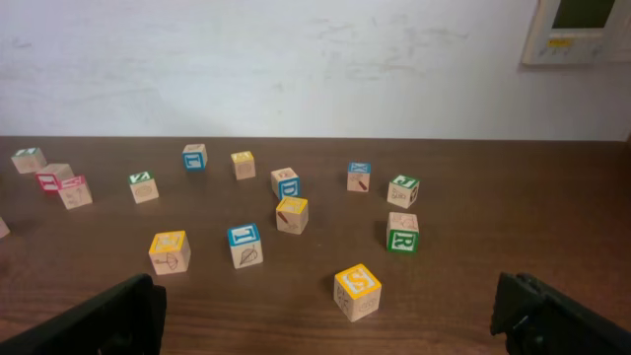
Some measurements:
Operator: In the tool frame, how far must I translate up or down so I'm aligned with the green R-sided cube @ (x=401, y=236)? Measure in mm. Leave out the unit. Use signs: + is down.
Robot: 126
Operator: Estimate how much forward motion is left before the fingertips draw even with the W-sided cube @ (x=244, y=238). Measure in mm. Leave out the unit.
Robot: 193
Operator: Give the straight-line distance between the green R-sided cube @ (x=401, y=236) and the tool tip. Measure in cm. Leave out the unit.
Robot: 26.0
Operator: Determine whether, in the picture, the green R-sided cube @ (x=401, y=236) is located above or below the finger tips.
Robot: above
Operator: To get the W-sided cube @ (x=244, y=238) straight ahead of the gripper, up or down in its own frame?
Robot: down
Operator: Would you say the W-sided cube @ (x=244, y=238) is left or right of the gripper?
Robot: left
